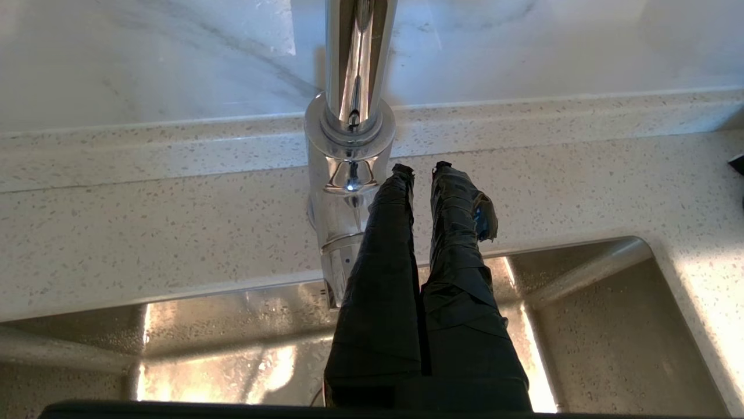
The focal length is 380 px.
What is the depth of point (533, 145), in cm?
31.4
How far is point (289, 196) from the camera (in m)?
0.277
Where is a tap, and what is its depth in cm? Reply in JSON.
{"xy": [350, 120], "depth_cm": 16.7}
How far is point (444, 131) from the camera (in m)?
0.285
